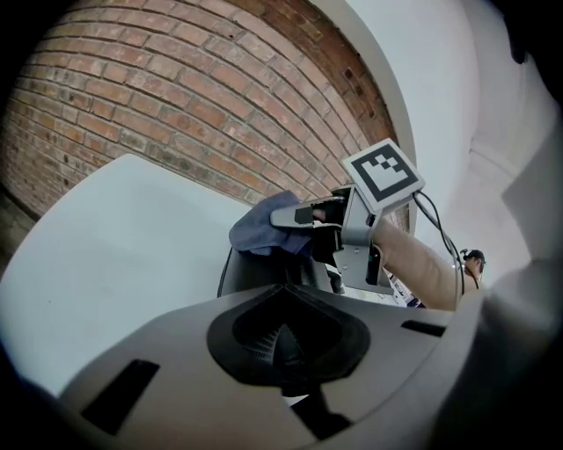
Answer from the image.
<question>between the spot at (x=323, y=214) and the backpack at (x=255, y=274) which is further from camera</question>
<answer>The backpack at (x=255, y=274).</answer>
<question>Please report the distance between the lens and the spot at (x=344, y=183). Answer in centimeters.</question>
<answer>About 59.9 cm.</answer>
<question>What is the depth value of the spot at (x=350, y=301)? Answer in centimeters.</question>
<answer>About 7.3 cm.</answer>
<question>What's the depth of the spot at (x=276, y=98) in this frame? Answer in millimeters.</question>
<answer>About 314 mm.</answer>
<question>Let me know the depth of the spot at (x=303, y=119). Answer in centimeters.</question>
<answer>About 37.5 cm.</answer>
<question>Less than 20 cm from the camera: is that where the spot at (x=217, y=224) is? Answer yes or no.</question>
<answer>No.</answer>
